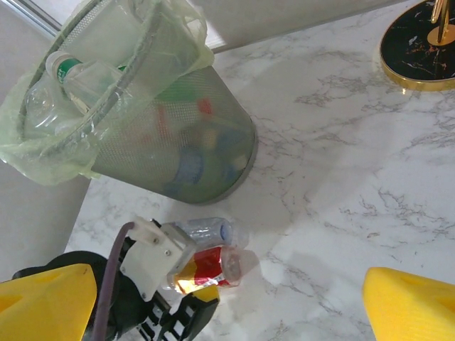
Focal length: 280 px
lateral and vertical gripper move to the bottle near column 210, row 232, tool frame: Left 3.0 cm, then down 19.7 cm
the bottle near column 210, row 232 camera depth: 44.0 cm
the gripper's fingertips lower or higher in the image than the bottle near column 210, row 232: Lower
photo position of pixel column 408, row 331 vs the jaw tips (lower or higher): Lower
